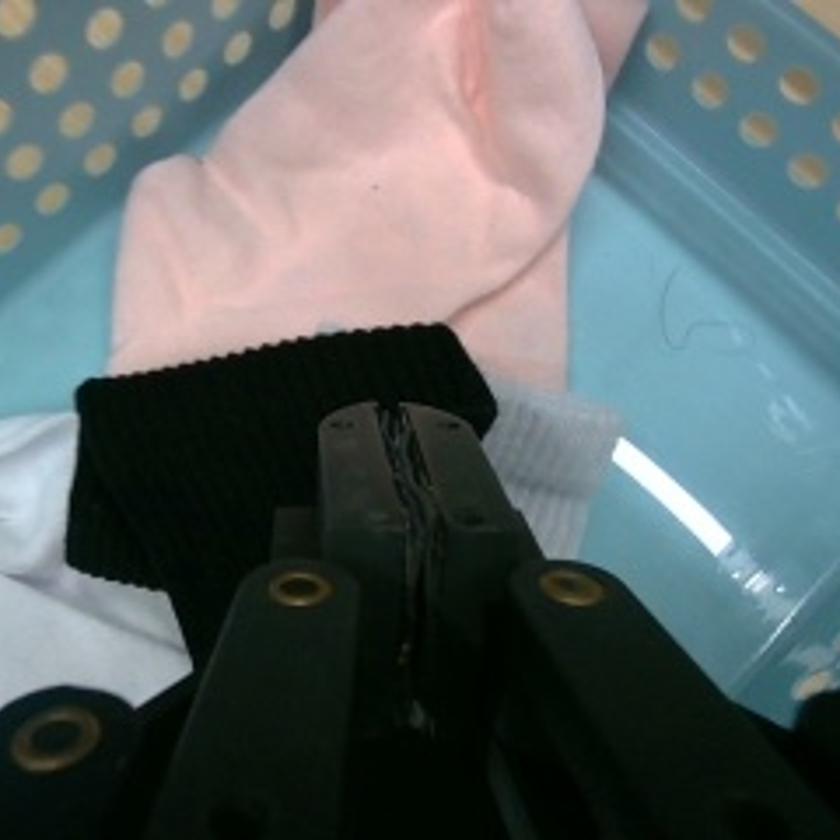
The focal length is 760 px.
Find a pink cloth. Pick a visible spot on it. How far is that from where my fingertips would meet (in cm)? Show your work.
Where the fingertips would meet: at (380, 477), depth ≈ 11.2 cm
Pink cloth: at (369, 204), depth ≈ 19.1 cm
Forward = object depth - fingertip depth = 19.1 - 11.2 = 7.9 cm
Right of the fingertips ≈ 0.4 cm
Down from the fingertips ≈ -6.3 cm
Straight-line distance = √(forward² + right² + down²) = √(7.9² + 0.4² + (-6.3)²) = 10.1 cm
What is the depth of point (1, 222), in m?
0.175
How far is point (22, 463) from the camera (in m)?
0.179
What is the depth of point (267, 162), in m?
0.193
